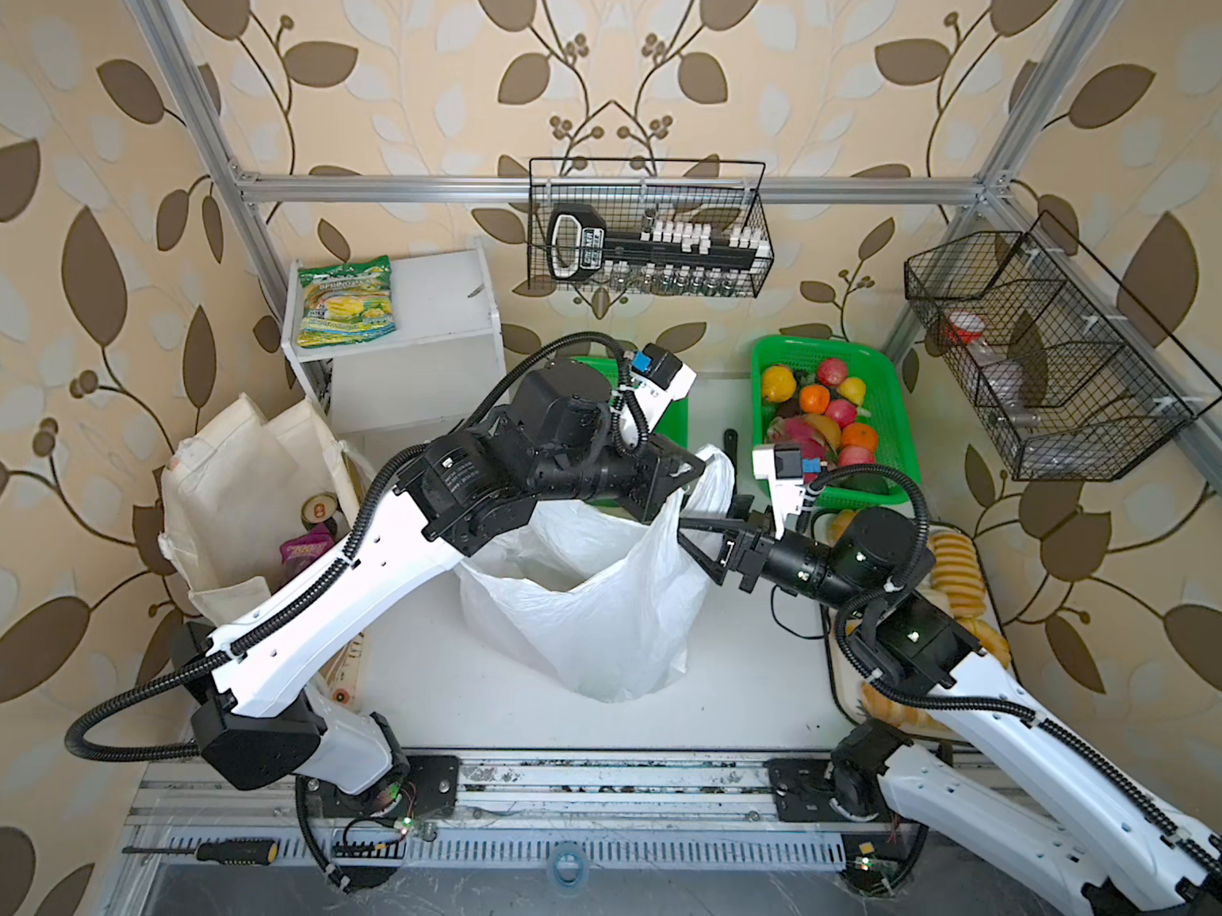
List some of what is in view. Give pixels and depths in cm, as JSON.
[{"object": "yellow lemon", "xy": [779, 383], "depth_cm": 109.6}, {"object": "orange fruit", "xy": [814, 398], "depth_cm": 110.6}]
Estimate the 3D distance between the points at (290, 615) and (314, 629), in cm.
1.8
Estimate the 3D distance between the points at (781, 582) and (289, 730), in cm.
45.0
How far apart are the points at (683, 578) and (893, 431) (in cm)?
62.3
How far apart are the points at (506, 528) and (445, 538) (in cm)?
5.4
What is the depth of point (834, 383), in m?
1.147
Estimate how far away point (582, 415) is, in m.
0.434
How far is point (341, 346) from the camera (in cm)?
80.7
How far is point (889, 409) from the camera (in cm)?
106.4
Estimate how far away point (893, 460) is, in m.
1.010
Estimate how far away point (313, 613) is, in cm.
40.2
